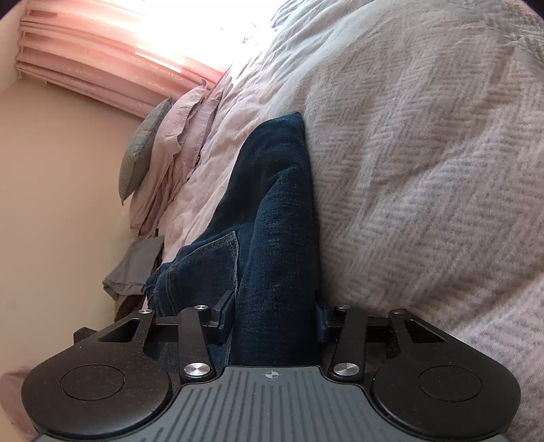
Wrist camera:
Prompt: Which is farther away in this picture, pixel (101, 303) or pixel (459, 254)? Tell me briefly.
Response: That's pixel (101, 303).

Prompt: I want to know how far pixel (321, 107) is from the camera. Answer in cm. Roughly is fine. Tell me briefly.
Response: Roughly 19 cm.

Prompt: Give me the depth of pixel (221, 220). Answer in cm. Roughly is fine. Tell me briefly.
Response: 23 cm.

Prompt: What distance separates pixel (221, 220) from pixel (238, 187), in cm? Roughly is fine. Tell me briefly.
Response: 4 cm or so.

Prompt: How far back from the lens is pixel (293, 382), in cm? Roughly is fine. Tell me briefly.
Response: Around 5 cm.

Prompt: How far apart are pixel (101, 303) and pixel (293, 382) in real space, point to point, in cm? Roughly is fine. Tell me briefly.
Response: That's roughly 159 cm.

